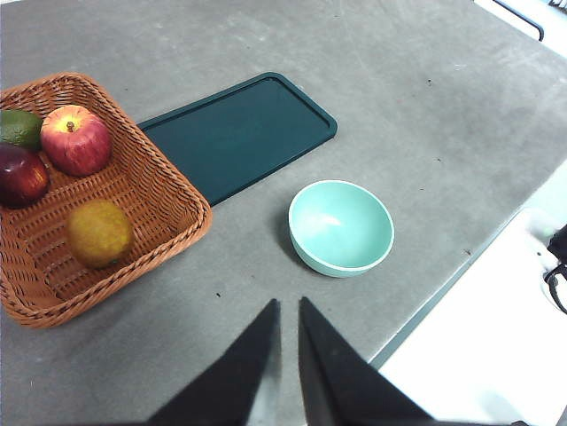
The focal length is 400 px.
**Distance of the red apple from the lens?**
0.427 metres

**Depth to the yellow-brown fruit, please.**
0.388 metres

**What's the as-the-crow-flies distance from the red apple @ (76, 139) to the green fruit @ (20, 129)?**
0.071 metres

**Between the plate and the green fruit @ (20, 129), which is at greater depth?**
The plate

